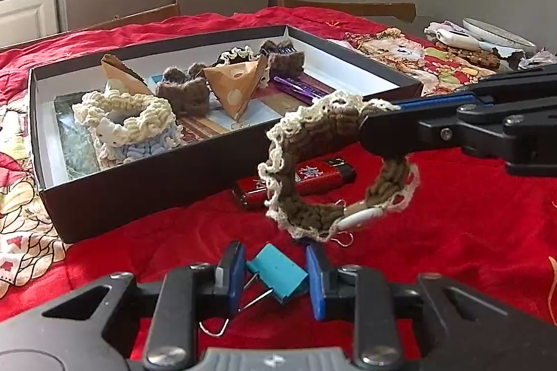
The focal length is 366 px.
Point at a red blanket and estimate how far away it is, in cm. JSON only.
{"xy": [475, 244], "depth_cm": 19.7}
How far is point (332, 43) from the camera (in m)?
0.403
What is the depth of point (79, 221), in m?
0.177
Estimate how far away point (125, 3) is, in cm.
121.6
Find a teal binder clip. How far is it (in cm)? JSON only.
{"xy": [277, 276], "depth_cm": 15.0}
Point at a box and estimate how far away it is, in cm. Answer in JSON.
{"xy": [231, 165], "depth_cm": 22.4}
